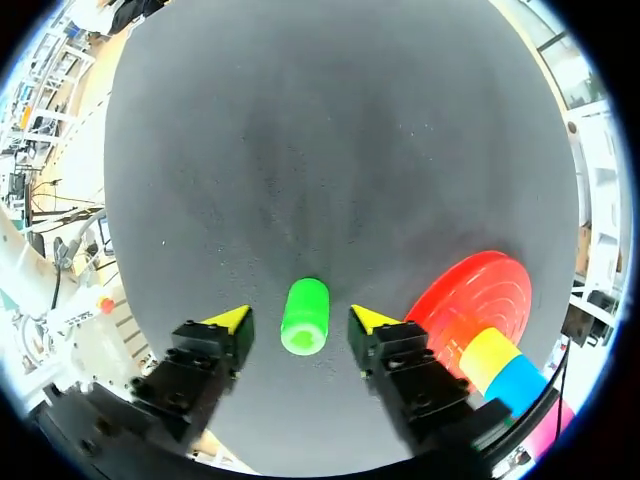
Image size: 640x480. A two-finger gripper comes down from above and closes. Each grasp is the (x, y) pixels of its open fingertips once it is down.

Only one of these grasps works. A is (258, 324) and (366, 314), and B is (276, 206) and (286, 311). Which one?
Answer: A

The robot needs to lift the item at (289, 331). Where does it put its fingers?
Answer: [[258, 303], [358, 308]]

